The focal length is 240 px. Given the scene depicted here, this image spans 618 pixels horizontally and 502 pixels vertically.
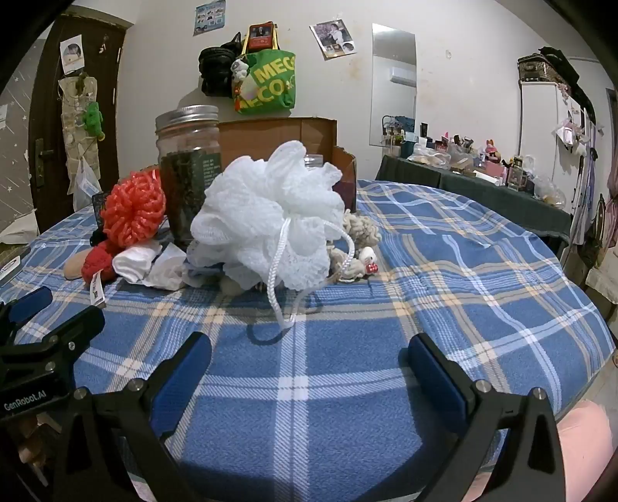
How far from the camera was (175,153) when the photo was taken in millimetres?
148

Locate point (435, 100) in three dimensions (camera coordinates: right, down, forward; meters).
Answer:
(0.810, -1.082, 1.079)

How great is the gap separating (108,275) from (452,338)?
25.2 cm

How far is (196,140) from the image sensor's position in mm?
149

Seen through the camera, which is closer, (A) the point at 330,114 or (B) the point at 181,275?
(B) the point at 181,275

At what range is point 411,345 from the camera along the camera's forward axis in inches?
3.97

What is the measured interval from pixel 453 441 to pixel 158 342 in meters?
0.15

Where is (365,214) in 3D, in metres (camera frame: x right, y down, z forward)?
(0.067, -0.064, 0.276)

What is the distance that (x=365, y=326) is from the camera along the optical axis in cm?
12.5

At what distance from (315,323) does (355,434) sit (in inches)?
2.55

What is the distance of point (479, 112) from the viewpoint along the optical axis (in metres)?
1.08

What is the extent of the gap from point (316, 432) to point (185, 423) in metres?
0.05

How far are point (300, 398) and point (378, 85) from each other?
1.56 metres

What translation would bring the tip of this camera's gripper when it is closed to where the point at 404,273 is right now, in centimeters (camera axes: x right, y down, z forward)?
(7.1, -3.2, 4.0)

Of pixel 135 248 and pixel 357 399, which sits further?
pixel 135 248

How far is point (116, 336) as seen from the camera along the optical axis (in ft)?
0.34

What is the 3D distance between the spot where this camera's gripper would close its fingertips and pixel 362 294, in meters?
0.04

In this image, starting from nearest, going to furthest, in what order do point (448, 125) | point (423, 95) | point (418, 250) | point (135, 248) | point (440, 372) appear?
point (440, 372)
point (135, 248)
point (418, 250)
point (423, 95)
point (448, 125)

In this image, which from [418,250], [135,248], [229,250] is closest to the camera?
[229,250]

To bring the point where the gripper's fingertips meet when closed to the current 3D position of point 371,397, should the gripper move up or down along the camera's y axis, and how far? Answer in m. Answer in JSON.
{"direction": "down", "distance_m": 0.018}

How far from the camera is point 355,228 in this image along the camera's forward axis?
0.17 meters

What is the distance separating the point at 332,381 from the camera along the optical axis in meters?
0.09

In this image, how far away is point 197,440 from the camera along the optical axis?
6.5 centimetres

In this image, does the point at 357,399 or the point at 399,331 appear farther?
the point at 399,331

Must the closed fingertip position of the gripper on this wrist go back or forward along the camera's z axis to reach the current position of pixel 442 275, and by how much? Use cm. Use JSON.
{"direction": "forward", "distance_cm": 3.3}

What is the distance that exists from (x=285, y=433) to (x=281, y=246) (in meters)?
0.08

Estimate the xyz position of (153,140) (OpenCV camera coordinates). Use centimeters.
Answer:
(-103.4, -84.5, 115.0)
